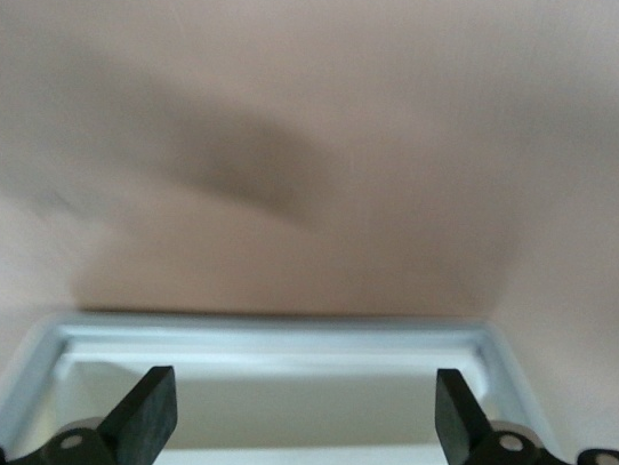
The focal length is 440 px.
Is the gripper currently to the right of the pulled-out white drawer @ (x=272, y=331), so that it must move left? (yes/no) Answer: yes
